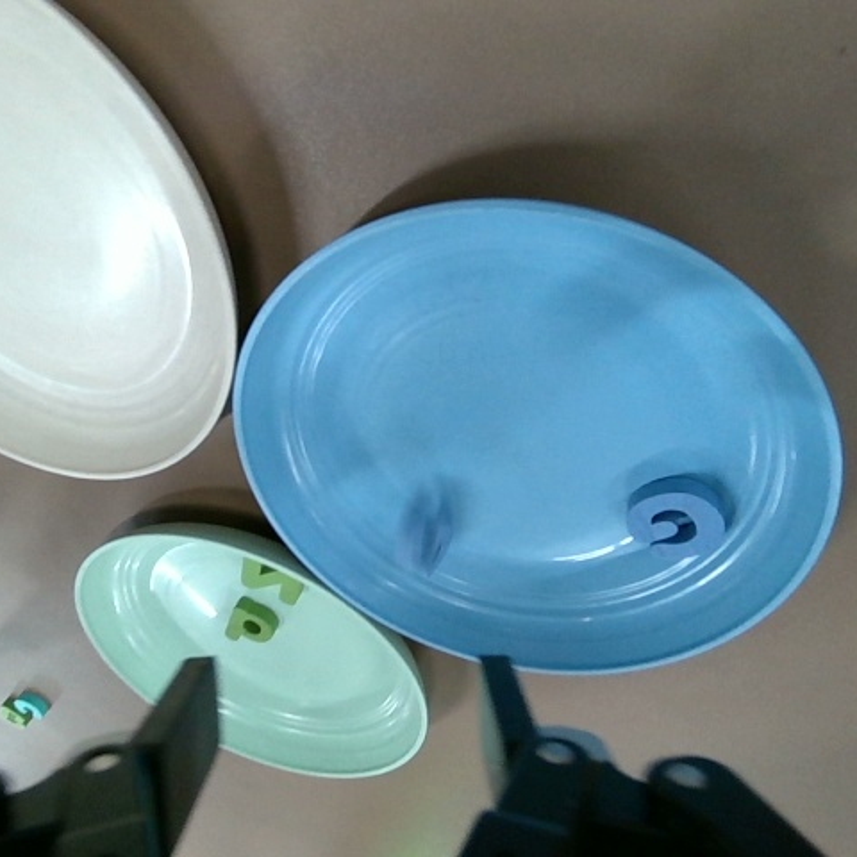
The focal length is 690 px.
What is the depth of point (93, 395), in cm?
29.6
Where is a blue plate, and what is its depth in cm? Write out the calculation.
Position in the image: (470, 382)
Edge pixels: (238, 375), (837, 495)
Size in the image = sqrt((837 - 238)**2 + (495 - 375)**2) = 611 px
Real size ~ 18.9 cm
Depth = focal length * real size / size in the image = 690 * 18.9 / 611 = 21.3 cm
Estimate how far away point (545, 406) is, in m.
0.23
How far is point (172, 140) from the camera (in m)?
0.21
